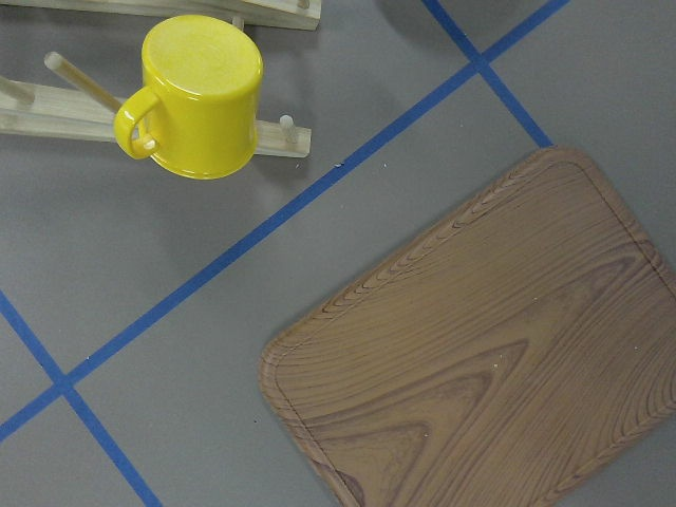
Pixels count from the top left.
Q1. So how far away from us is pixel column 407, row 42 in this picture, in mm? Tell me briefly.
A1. Pixel column 407, row 42 sits 381 mm from the camera.

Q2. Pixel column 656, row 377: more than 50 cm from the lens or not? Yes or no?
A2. no

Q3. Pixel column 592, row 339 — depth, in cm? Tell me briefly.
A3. The distance from the camera to pixel column 592, row 339 is 36.1 cm.

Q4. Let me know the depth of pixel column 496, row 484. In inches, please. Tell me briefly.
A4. Measured from the camera, pixel column 496, row 484 is 14.0 in away.

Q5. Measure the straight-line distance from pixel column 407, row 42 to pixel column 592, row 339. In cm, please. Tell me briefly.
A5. The 3D distance between pixel column 407, row 42 and pixel column 592, row 339 comes to 26.5 cm.

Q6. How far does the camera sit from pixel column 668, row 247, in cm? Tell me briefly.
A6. The camera is separated from pixel column 668, row 247 by 37.7 cm.

